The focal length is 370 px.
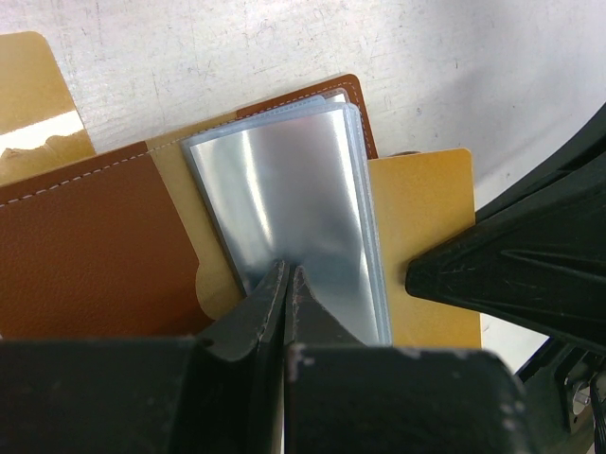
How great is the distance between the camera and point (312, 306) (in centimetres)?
9.9

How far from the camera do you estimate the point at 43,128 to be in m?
0.110

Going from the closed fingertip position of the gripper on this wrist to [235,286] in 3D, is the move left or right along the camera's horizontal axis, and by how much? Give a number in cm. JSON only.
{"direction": "left", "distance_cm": 2.1}

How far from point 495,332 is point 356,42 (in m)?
0.205

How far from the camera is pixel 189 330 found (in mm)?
141

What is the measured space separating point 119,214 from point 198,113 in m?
0.044

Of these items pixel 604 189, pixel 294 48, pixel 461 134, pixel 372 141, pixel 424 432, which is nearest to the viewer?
pixel 424 432

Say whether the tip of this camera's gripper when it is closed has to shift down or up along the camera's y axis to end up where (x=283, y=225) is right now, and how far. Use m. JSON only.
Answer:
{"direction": "up", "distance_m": 0.019}

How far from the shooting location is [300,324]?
8.6 centimetres

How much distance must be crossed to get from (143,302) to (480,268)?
117mm

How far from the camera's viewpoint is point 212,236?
0.141 m

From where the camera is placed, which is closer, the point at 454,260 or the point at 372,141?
the point at 454,260

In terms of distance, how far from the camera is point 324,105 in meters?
0.145

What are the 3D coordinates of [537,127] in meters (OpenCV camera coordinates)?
(0.156, -0.069, 0.243)

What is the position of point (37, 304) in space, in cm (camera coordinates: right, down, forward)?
(-8.2, 2.3, 11.4)

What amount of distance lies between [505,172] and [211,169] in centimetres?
18.8

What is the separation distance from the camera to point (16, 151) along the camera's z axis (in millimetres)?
108

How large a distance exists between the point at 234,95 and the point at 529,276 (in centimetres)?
12.1

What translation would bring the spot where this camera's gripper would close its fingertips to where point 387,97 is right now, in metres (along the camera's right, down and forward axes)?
(0.046, -0.080, 0.027)

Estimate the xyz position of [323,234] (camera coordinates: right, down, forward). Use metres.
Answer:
(0.009, 0.001, 0.152)

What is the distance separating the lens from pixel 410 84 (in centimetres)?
18.2

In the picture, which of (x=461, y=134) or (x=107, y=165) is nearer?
(x=107, y=165)

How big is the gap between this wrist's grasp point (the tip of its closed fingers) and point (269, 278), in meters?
0.025

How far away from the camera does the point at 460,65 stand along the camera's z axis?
0.198 meters

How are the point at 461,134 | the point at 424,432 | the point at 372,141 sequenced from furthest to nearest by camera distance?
1. the point at 461,134
2. the point at 372,141
3. the point at 424,432

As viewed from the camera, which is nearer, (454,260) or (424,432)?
(424,432)
